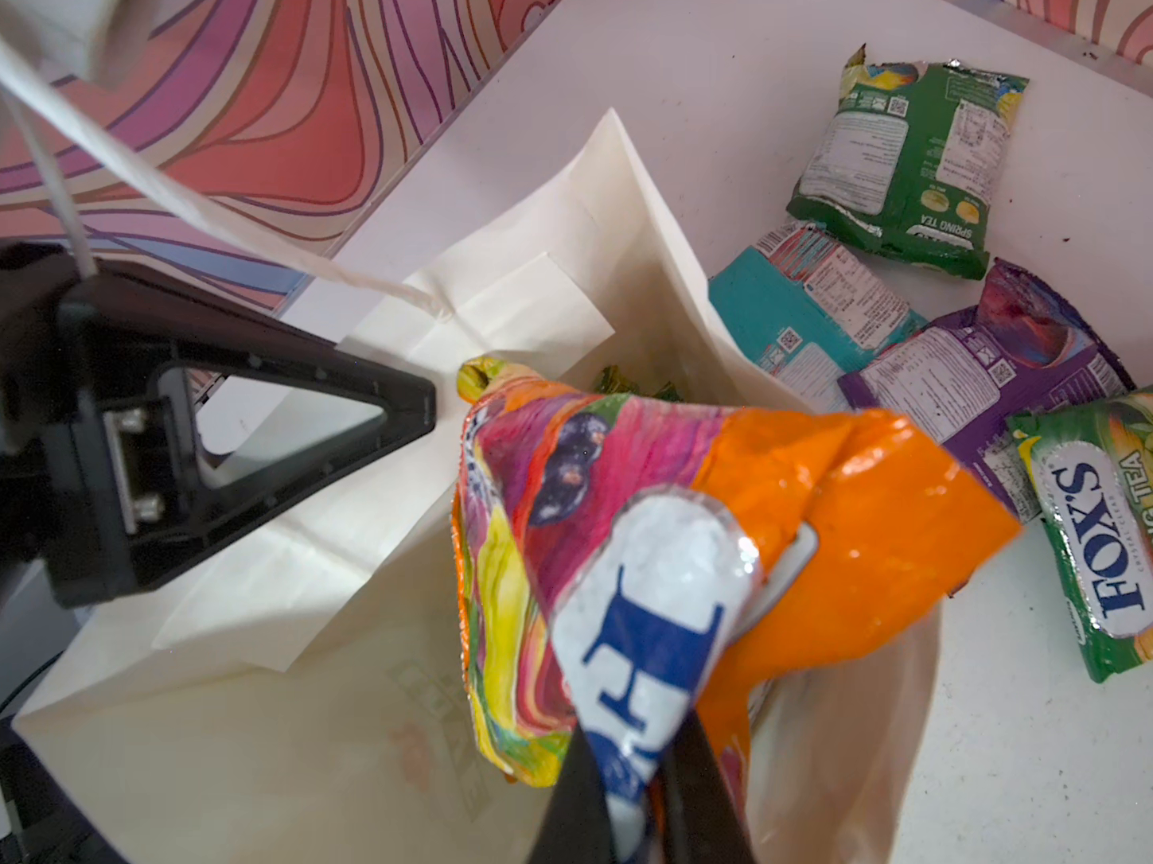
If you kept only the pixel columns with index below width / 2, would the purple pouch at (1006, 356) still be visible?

no

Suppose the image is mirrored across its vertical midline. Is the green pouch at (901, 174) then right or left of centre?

left

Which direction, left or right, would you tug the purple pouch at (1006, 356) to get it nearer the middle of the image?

left

